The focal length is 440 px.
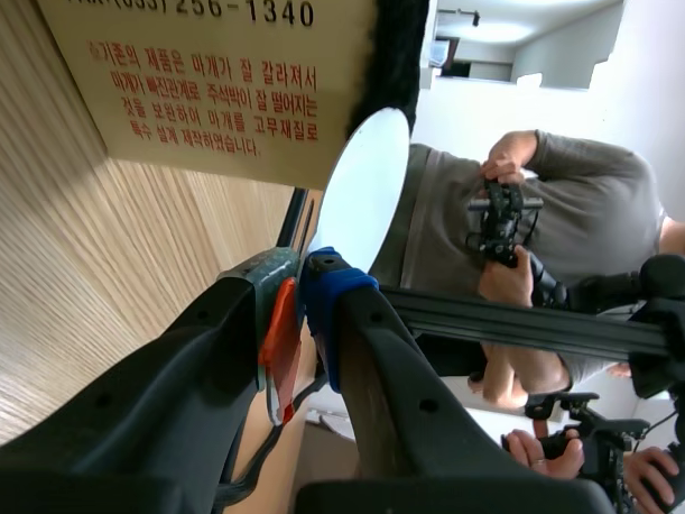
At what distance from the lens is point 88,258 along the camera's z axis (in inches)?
6.90

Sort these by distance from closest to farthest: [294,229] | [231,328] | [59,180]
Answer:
[231,328] → [59,180] → [294,229]

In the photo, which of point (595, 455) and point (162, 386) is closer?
point (162, 386)

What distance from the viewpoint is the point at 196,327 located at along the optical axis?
0.08 meters

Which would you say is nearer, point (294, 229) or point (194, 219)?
point (194, 219)

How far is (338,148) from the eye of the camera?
0.14 m

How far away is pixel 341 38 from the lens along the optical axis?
0.376 feet

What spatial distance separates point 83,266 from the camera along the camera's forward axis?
0.17 metres

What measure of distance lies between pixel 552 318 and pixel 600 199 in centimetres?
31.7

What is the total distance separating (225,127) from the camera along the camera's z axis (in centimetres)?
14.5

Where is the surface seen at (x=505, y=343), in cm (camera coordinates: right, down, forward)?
(29.6, 15.8, 79.7)

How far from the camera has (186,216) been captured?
248 millimetres

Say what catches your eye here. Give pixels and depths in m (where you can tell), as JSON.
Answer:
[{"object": "white disc", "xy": [363, 194]}, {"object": "person", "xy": [507, 280], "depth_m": 0.812}]

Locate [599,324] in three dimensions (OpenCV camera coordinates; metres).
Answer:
(0.452, 0.120, 0.767)

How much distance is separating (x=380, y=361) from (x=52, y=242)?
14.0 centimetres

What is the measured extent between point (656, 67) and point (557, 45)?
670 mm

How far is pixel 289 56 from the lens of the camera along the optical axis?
121 millimetres

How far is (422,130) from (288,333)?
2.38 meters
